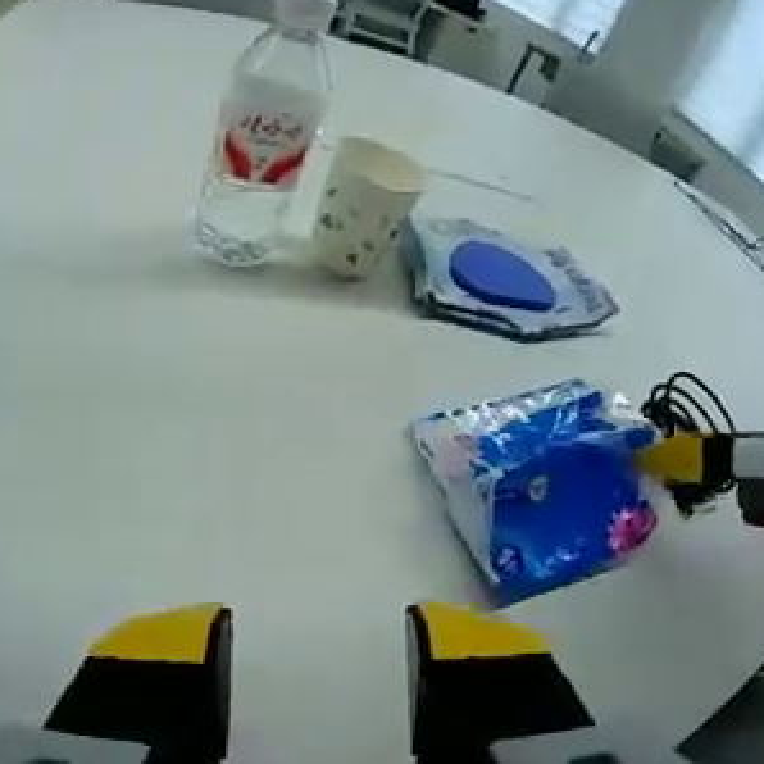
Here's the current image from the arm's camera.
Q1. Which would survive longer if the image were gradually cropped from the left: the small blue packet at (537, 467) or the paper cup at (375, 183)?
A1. the small blue packet

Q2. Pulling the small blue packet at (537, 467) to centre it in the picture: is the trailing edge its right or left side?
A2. right

